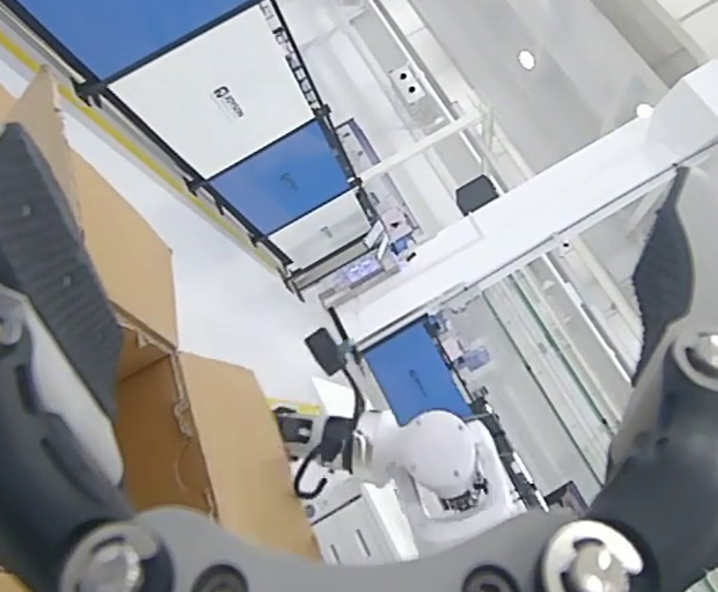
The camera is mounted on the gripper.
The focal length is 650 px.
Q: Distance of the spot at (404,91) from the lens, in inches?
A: 300.9 inches
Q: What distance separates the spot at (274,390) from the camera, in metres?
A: 4.233 metres
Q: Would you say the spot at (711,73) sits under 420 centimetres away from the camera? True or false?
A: false
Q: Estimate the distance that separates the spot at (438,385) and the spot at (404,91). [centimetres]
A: 346.6 centimetres
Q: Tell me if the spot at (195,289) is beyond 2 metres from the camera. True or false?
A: true
